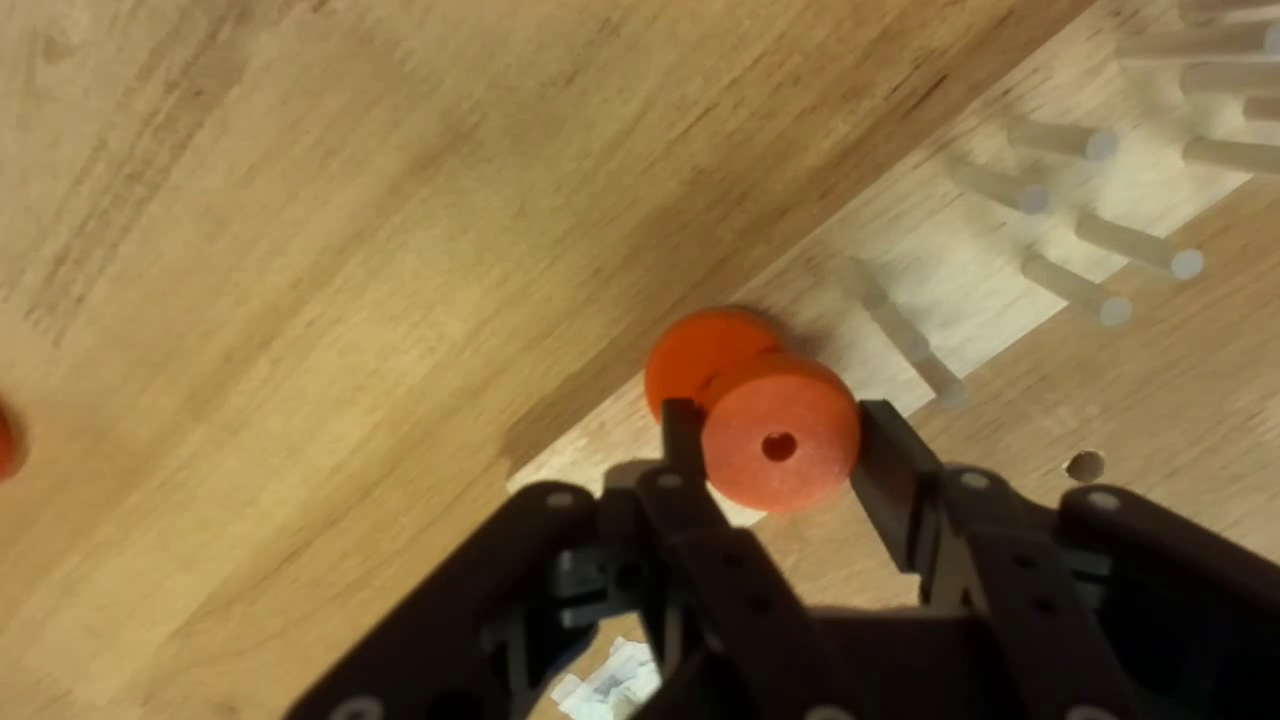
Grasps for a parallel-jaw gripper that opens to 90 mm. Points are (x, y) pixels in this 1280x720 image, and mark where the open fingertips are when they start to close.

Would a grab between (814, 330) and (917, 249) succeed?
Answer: No

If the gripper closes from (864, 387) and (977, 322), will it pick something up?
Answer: Yes

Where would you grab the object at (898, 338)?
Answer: [[862, 384], [964, 306]]

